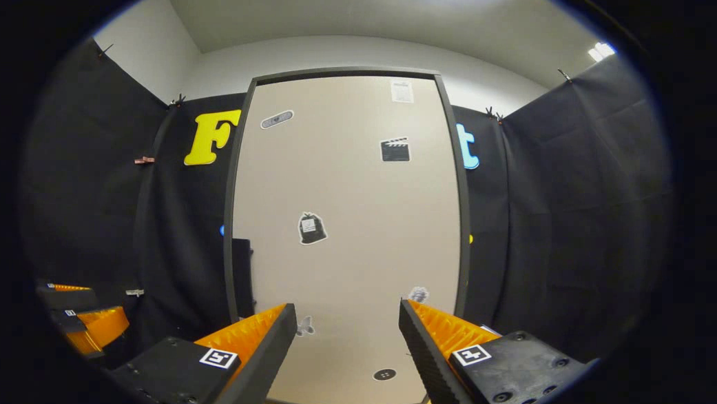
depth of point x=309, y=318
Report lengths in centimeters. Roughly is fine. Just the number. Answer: 26
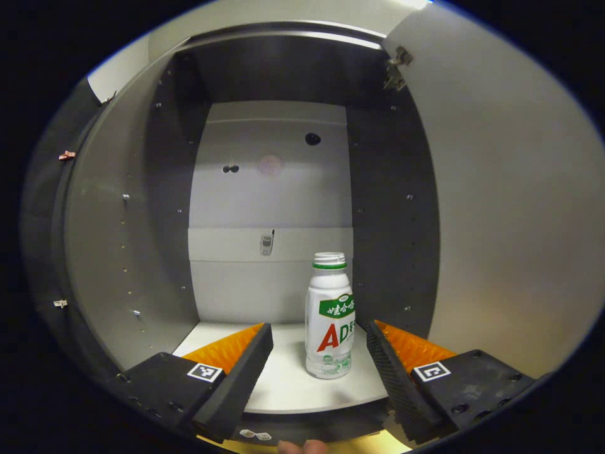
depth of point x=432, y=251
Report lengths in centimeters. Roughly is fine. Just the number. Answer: 17
